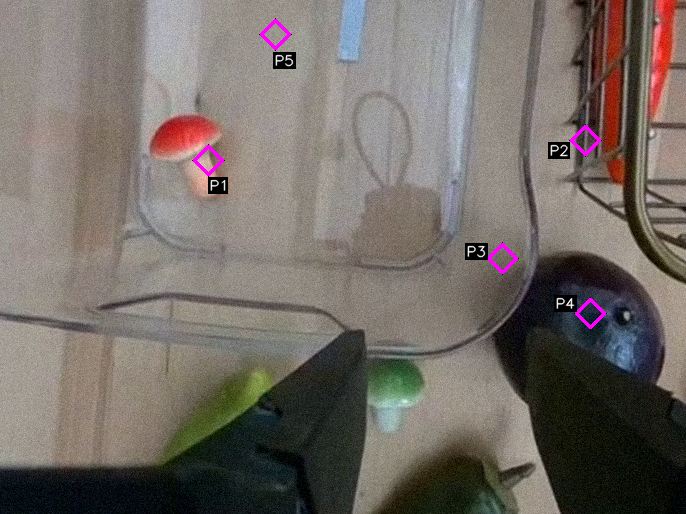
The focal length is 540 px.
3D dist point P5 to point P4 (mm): 176
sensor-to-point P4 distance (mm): 189
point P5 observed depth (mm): 244
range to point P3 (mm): 238
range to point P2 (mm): 231
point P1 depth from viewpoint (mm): 234
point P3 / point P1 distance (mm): 133
